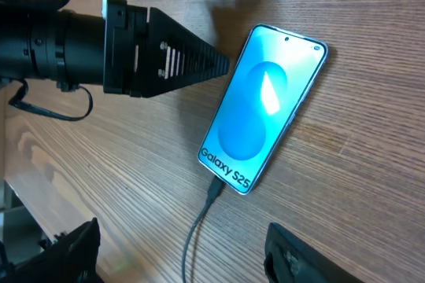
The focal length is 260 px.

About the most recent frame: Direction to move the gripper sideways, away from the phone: left.
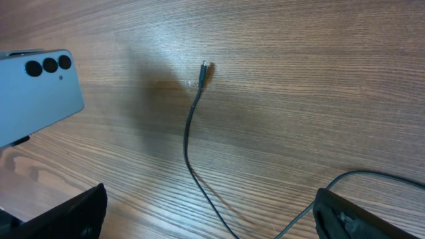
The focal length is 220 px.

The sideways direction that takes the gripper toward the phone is left.
